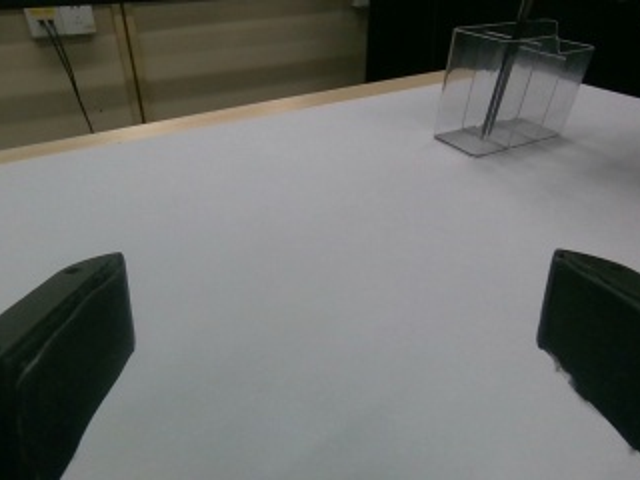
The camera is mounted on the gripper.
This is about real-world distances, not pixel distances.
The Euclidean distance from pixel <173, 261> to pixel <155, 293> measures 2.9 cm.
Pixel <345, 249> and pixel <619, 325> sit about 20.6 cm from each other.
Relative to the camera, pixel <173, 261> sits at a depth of 26.2 cm.
